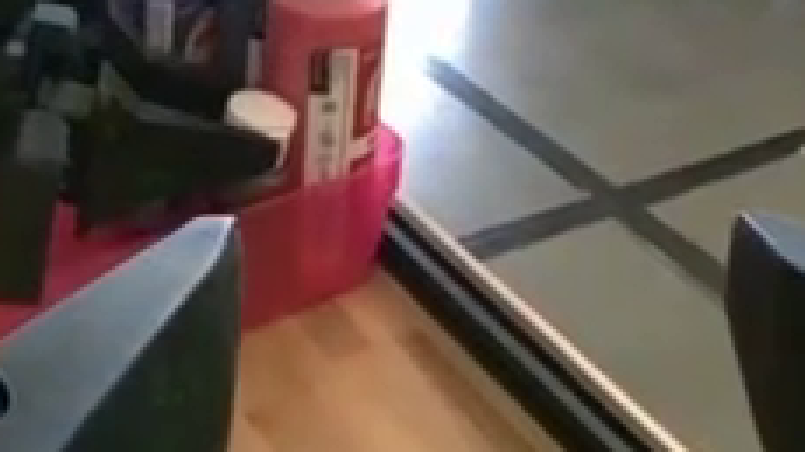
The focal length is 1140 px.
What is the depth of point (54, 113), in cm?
36.6
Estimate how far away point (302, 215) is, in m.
0.460
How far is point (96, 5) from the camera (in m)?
0.469
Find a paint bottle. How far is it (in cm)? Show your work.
Location: (327, 5)
Endpoints: (264, 43), (382, 52)
Apparent size = √((382 - 264)² + (52 - 43)²) = 118 px
True size ≈ 4.7 cm
Depth = focal length · true size / apparent size = 1140 · 4.7 / 118 = 45.4 cm
